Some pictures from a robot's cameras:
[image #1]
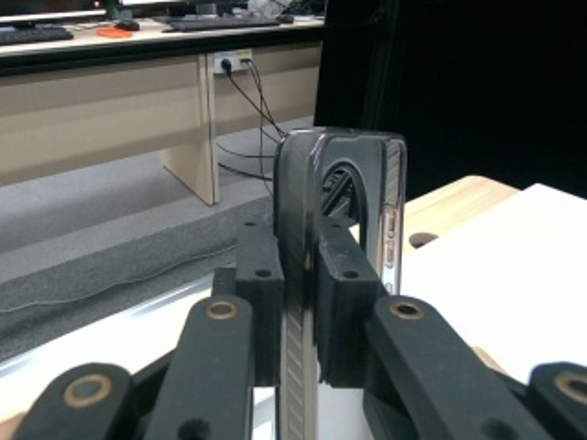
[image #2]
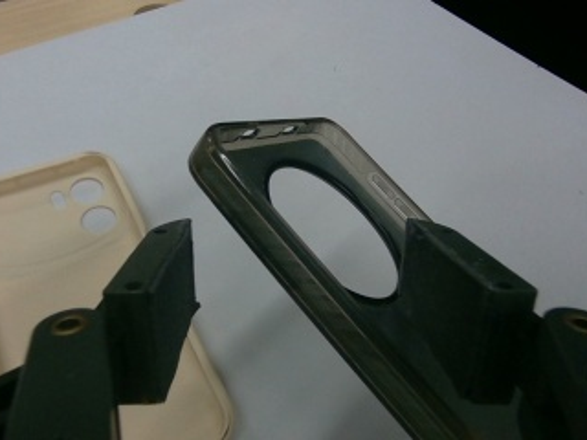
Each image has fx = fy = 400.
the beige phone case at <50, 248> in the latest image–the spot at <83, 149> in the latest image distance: 0.07 metres
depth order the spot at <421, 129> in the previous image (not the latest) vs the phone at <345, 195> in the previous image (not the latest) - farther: the spot at <421, 129> in the previous image (not the latest)
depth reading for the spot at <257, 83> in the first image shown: 1.65 metres
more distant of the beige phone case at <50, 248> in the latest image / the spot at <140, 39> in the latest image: the spot at <140, 39> in the latest image
